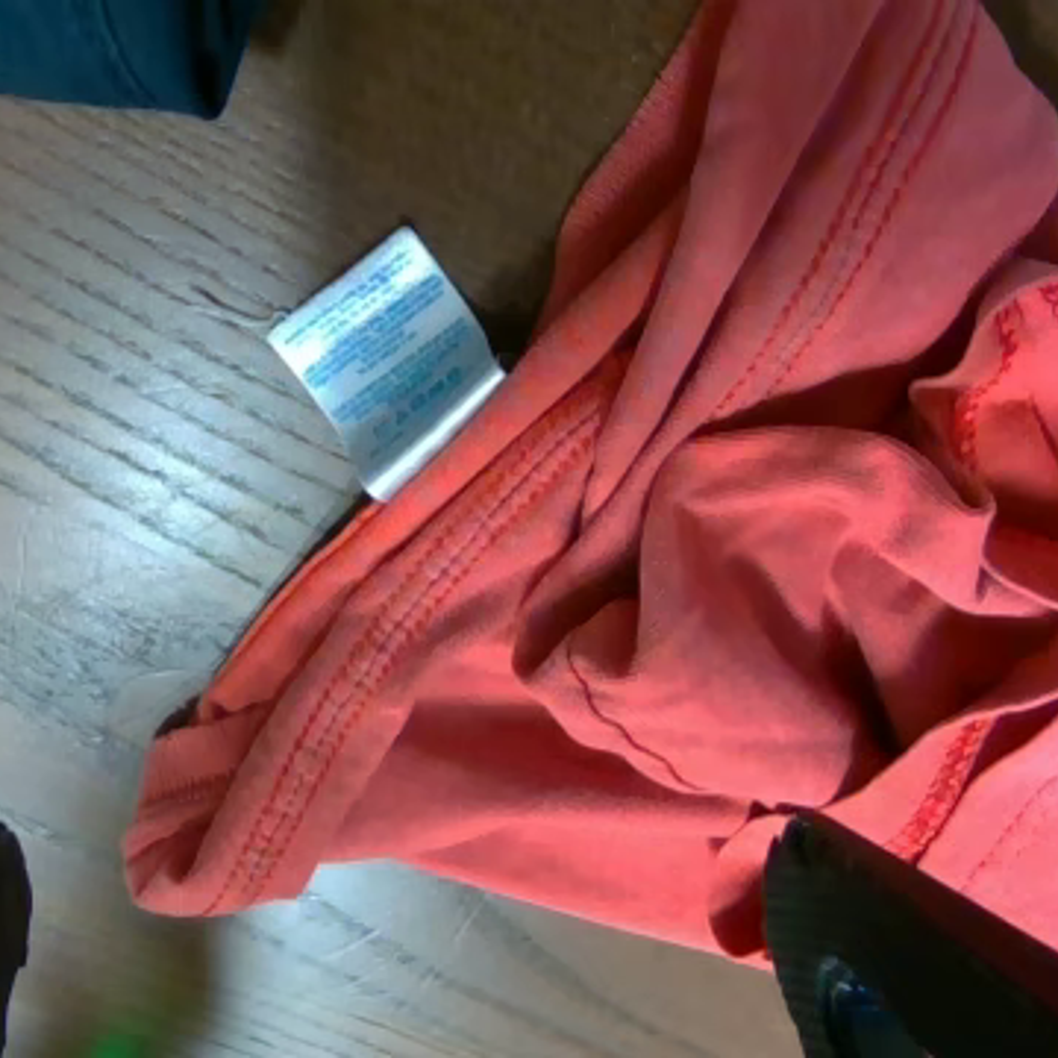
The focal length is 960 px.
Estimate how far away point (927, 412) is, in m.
0.148
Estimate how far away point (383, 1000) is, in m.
0.237
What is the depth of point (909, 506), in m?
0.141
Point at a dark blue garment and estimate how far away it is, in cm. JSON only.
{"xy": [113, 54], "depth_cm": 12.2}
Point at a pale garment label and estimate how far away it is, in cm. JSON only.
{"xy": [380, 342], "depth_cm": 17.1}
